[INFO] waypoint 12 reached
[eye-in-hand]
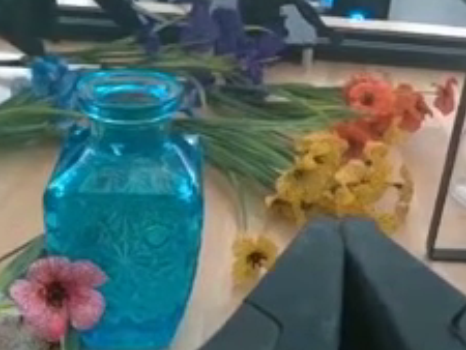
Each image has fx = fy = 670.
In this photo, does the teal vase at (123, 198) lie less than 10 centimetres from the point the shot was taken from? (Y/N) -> N
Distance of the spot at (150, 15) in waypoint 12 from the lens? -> 74.0 centimetres
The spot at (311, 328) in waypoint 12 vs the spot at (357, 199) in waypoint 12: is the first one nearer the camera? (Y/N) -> Y
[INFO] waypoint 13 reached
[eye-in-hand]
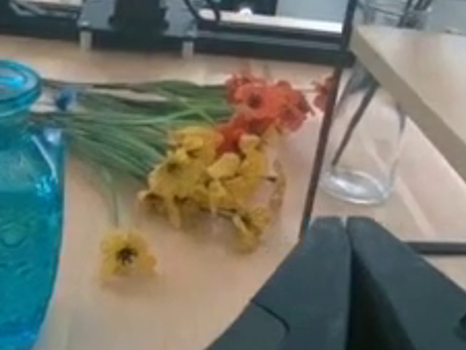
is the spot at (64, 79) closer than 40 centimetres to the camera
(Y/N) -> N
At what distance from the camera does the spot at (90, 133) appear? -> 48.3 centimetres
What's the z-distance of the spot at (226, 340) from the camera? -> 6.7 centimetres
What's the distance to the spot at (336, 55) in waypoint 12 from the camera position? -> 73.1 centimetres
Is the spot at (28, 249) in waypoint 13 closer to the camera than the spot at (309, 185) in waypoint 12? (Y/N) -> Y
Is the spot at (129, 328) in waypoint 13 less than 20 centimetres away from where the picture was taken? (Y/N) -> N
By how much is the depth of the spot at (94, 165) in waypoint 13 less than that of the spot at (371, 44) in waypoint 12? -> 26.1 centimetres
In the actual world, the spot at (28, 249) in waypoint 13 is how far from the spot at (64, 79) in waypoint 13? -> 36.3 centimetres
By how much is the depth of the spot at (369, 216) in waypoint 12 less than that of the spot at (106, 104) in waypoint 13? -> 10.9 centimetres
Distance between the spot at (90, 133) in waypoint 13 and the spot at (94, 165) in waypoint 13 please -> 2.3 centimetres
